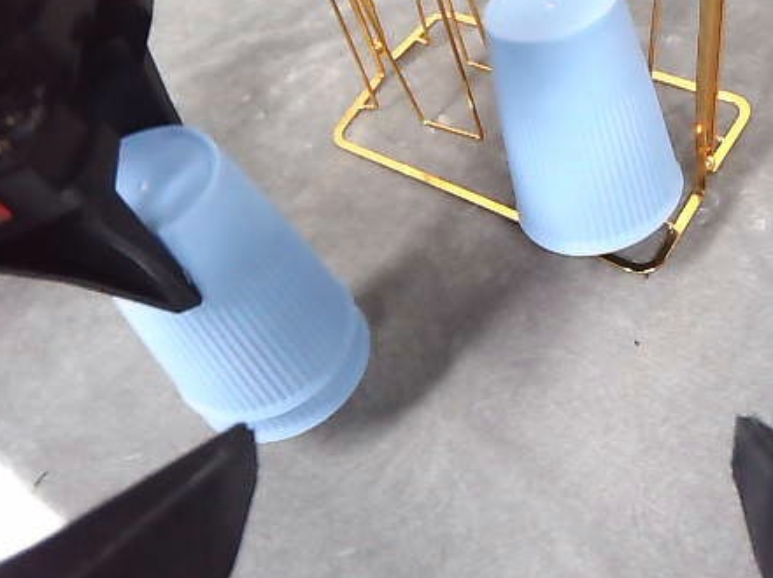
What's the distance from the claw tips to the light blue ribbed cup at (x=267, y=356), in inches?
Close to 7.9 inches.

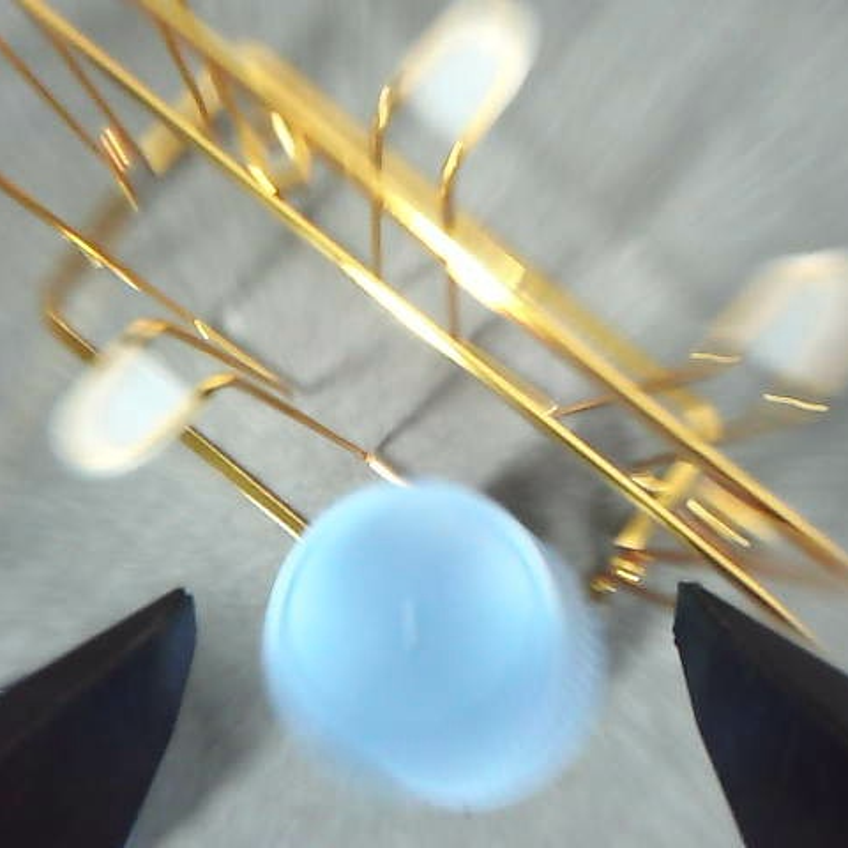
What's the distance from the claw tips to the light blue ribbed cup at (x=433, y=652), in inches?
Close to 1.0 inches.

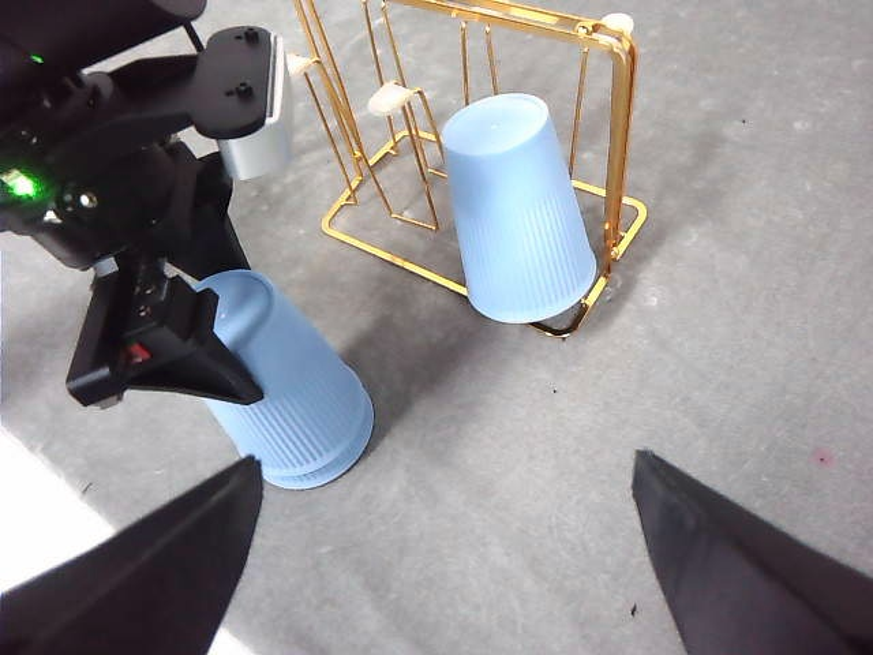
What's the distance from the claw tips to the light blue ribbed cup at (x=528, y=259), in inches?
Close to 8.8 inches.

